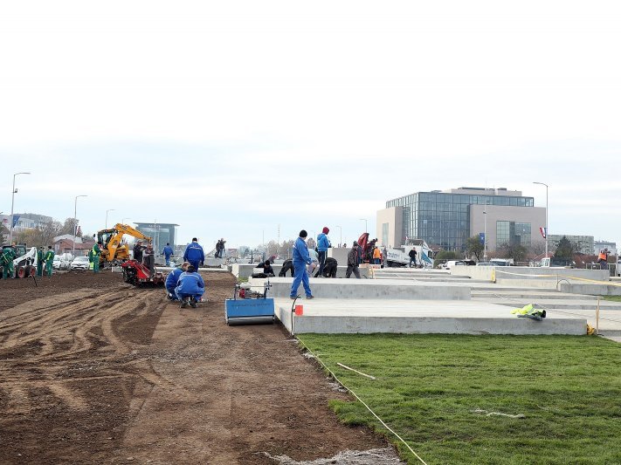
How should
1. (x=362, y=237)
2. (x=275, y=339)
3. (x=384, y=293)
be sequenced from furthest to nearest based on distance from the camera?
(x=362, y=237) → (x=384, y=293) → (x=275, y=339)

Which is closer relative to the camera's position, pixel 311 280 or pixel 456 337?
pixel 456 337

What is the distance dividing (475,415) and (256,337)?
5722 millimetres

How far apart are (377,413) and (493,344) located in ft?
17.0

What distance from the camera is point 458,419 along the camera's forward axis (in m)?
5.83

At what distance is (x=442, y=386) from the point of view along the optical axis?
7146 millimetres

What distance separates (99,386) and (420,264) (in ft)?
144

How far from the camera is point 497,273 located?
88.8ft

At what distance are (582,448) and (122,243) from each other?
107ft

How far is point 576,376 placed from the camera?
26.0 ft

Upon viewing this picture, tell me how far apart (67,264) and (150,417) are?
49967 mm

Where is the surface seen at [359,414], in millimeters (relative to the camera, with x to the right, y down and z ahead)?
(472, 1762, 5915)

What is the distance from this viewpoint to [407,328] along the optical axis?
37.2 feet

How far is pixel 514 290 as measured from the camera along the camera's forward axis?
21.2m

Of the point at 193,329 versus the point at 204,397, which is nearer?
the point at 204,397

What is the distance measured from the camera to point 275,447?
5.11 meters

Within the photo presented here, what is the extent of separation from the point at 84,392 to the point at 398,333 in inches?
236

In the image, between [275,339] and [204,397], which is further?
[275,339]

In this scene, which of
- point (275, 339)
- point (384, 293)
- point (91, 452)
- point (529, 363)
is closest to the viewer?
point (91, 452)

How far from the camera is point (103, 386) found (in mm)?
7140

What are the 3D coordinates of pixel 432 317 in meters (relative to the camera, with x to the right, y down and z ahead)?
(2.29, 1.59, 11.49)

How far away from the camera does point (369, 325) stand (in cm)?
1120

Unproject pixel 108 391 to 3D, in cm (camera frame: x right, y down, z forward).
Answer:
(-227, 179, 692)
